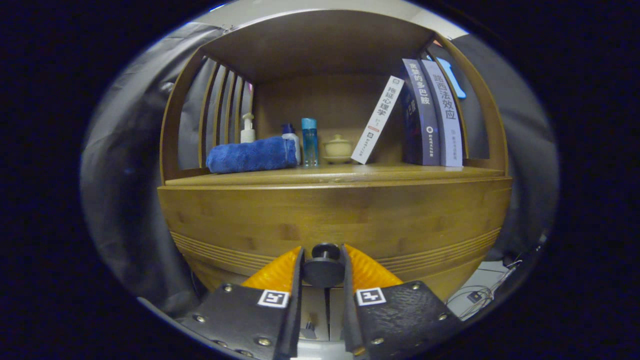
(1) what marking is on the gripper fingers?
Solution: black and white square fiducial-style tags
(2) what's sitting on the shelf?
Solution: towel, bottles, small lidded pot, books
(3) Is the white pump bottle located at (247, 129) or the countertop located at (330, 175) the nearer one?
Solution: countertop
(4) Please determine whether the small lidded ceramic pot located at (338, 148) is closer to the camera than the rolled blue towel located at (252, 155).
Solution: nope
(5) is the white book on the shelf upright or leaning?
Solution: It's leaning to the right against the books next to it.
